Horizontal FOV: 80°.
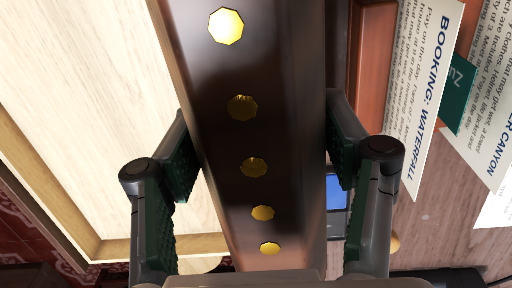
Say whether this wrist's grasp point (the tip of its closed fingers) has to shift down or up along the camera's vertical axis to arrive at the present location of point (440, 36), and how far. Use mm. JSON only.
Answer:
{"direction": "up", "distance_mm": 53}

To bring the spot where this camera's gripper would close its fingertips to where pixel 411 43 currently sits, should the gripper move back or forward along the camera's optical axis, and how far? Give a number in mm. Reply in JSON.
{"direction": "forward", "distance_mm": 57}

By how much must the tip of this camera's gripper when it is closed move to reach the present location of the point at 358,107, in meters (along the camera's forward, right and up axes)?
(0.117, 0.089, 0.023)

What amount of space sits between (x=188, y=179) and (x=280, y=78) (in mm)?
70

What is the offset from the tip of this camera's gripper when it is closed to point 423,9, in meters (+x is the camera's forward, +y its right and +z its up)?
(0.036, 0.103, 0.076)

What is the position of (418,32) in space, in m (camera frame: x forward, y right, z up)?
(0.204, 0.108, 0.074)

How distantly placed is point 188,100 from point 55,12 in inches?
14.90

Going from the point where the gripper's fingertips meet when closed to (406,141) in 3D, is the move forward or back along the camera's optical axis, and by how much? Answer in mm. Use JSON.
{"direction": "forward", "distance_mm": 85}

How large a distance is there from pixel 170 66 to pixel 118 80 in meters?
0.361

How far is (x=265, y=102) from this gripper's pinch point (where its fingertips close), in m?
0.063

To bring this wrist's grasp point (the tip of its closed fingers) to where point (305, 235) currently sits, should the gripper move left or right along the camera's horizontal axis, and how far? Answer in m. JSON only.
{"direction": "right", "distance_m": 0.020}

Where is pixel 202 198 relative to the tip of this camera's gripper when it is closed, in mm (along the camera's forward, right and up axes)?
(406, -101, -110)

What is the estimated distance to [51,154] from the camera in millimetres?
507

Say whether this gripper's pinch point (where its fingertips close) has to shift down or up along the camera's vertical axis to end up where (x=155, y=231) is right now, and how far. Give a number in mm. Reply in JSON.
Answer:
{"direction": "down", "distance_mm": 36}

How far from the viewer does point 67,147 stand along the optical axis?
497mm

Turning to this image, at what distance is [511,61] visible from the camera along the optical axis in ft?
0.672

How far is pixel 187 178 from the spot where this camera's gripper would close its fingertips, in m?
0.046

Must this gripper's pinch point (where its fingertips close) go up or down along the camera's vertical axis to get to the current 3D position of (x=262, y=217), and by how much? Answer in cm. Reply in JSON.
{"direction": "down", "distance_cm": 4.0}

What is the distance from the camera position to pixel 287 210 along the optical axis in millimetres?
125

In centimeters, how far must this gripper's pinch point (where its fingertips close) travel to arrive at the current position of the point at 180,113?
4.1
